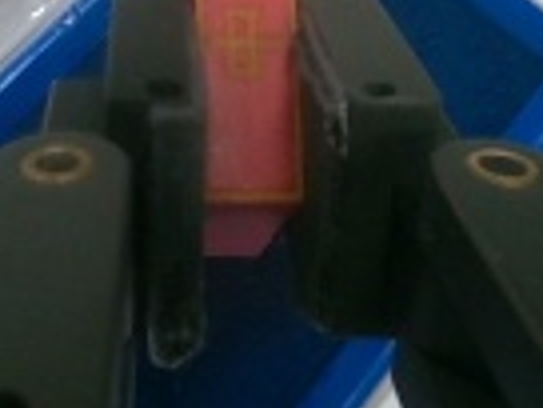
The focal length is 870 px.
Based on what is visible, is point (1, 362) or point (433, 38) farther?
point (433, 38)

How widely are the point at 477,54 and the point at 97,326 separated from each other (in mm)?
125

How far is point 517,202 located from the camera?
0.257 ft

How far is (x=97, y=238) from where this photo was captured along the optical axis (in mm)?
69

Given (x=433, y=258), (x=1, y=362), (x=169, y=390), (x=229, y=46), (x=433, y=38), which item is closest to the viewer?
(x=1, y=362)

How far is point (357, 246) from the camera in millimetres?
91

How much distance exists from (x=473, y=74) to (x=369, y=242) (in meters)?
0.087

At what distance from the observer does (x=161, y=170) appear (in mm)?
86

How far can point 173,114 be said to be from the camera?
84 mm

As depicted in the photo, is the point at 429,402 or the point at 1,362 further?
the point at 429,402

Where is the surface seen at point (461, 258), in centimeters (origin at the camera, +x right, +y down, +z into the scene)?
(1.5, 0.4, 7.5)

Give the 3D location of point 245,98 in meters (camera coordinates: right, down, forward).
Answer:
(-0.003, -0.012, 0.101)

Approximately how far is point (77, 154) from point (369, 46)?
3.5 centimetres

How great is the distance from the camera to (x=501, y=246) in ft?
0.237

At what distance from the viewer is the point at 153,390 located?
0.140 meters

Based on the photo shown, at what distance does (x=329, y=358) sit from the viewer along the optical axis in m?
0.148

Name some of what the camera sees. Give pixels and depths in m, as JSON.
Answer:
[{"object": "small red card", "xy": [245, 50], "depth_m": 0.102}, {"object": "blue tray", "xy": [473, 26], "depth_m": 0.171}]
